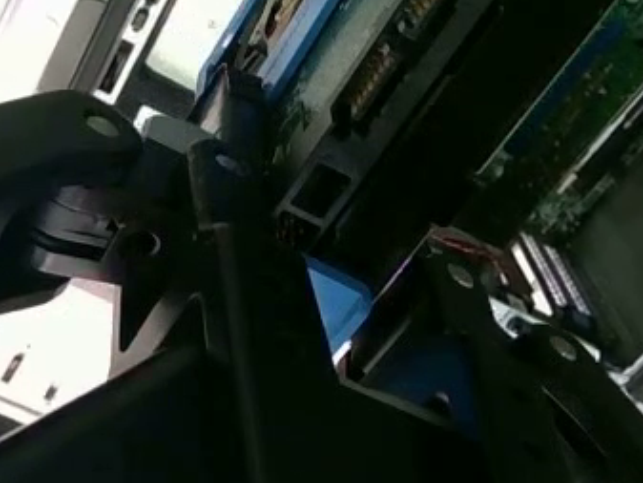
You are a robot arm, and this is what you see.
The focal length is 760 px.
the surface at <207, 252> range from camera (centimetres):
9.5
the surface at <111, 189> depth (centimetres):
10.8
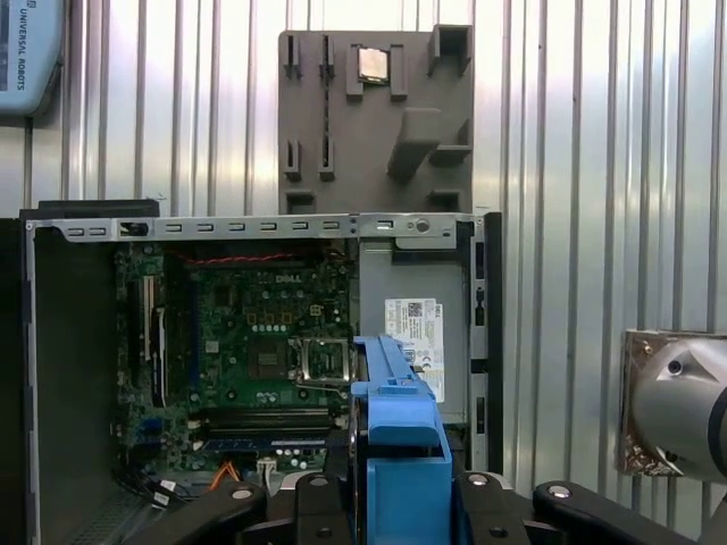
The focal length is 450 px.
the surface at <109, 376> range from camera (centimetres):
45.3
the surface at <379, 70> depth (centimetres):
47.7
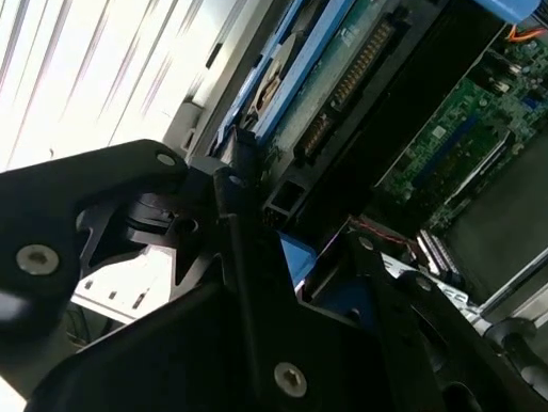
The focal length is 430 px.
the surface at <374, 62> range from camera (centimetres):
11.0
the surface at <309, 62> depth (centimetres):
13.8
